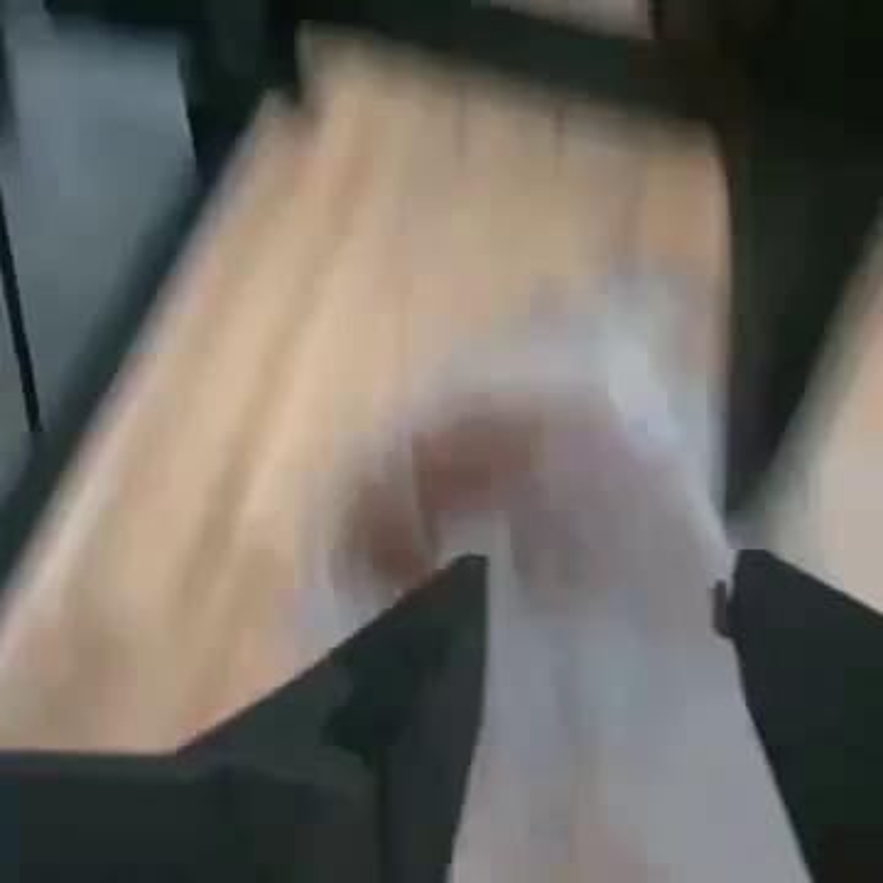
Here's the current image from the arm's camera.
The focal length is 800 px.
Input: Report the distance the bubble wrap near x=589, y=513 lies ahead of the fingertips along the gripper's heading.
Output: Around 16.7 cm to go.
